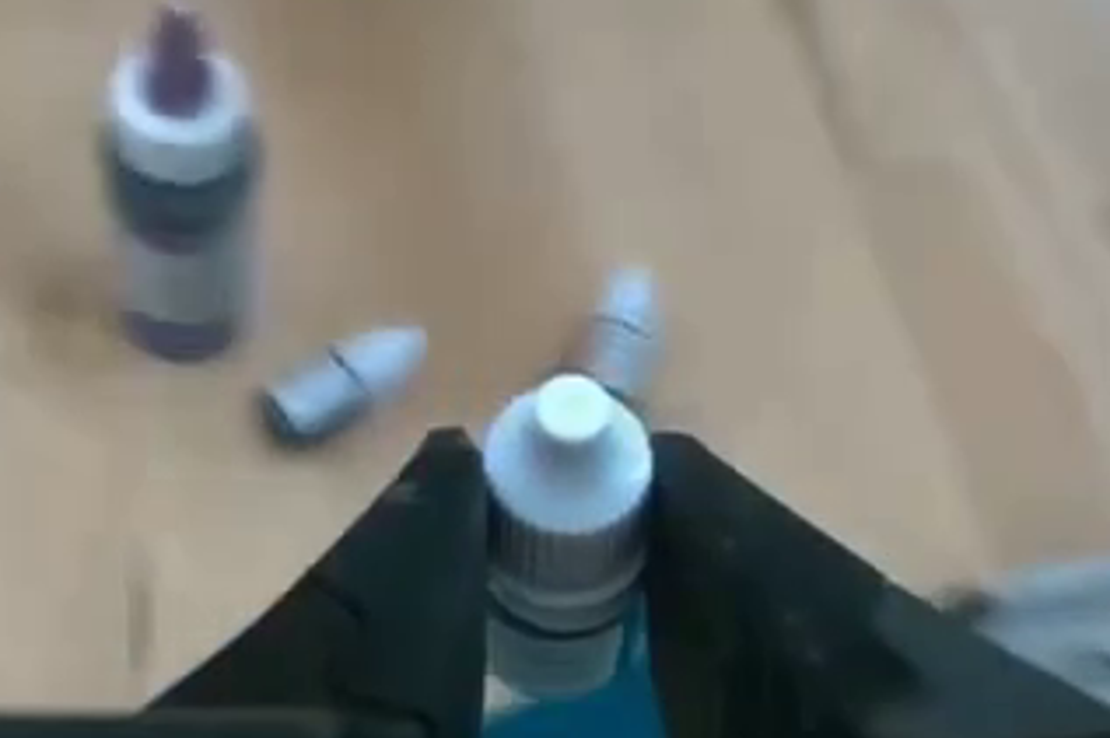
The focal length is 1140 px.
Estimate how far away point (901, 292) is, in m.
0.366
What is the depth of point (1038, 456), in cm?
34.7
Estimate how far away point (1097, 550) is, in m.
0.336
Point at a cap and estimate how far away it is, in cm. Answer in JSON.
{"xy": [569, 442], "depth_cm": 9.1}
